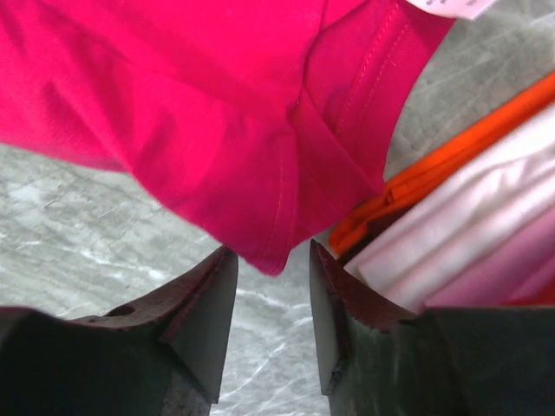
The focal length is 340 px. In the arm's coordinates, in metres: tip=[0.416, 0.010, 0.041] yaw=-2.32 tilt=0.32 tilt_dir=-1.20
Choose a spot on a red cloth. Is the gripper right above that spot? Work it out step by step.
Red cloth: pixel (251, 112)
Going straight down, the gripper lands at: (272, 248)
Gap right in the image ≈ -0.005 m
Gap up in the image ≈ 0.061 m
Image right, in the arm's axes = (cos(yaw), sin(yaw)) = (cos(-2.32), sin(-2.32)) = (-0.681, -0.732)
Image up, in the arm's axes = (-sin(yaw), cos(yaw)) = (0.732, -0.681)
Move = gap right × image right + gap up × image up = -0.005 × (-0.681, -0.732) + 0.061 × (0.732, -0.681) = (0.048, -0.038) m
Goal = tip + move = (0.416, 0.010) + (0.048, -0.038) = (0.464, -0.028) m
Length of the move = √(0.048² + (-0.038)²) = 0.061 m
Lined up (within 0.02 m)? 0.061 ≥ 0.02, so no
